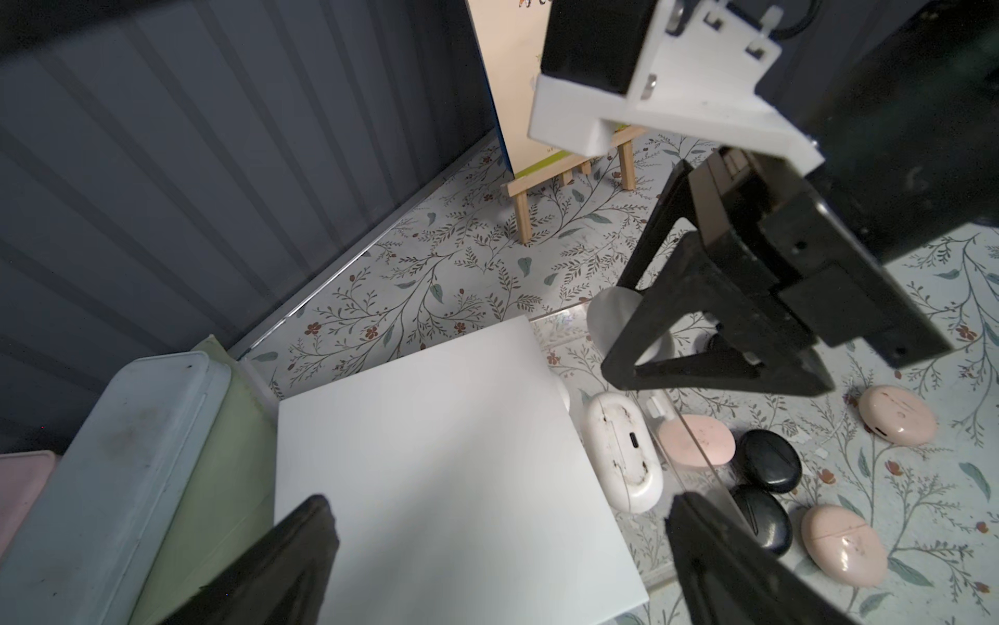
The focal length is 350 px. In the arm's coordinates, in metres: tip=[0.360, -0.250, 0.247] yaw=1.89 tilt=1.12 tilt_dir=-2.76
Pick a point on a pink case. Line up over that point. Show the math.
Pink case: at (841, 541)
Where the gripper would land: (522, 545)
Gap right in the image ~ 0.223 m
Gap up in the image ~ 0.011 m
Image right, in the arm's axes = (cos(yaw), sin(yaw)) = (cos(1.89), sin(1.89)) = (-0.314, 0.949)
Image up, in the arm's axes = (-sin(yaw), cos(yaw)) = (-0.949, -0.314)
Move = gap right * image right + gap up * image up = 0.223 * (-0.314, 0.949) + 0.011 * (-0.949, -0.314) = (-0.080, 0.208) m
Goal = tip + move = (0.360, -0.250) + (-0.080, 0.208) = (0.280, -0.042) m
Distance to move = sqrt((-0.080)**2 + 0.208**2) = 0.223 m
Lined up already (within 0.02 m)? 0.223 >= 0.02, so no
